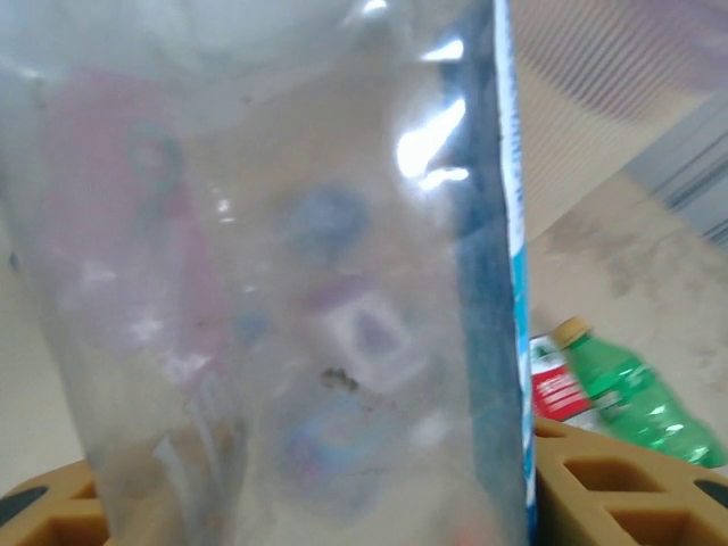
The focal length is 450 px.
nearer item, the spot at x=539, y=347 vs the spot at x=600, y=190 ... The spot at x=539, y=347
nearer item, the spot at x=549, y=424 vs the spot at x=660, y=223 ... The spot at x=549, y=424
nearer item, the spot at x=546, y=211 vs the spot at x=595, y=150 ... The spot at x=595, y=150
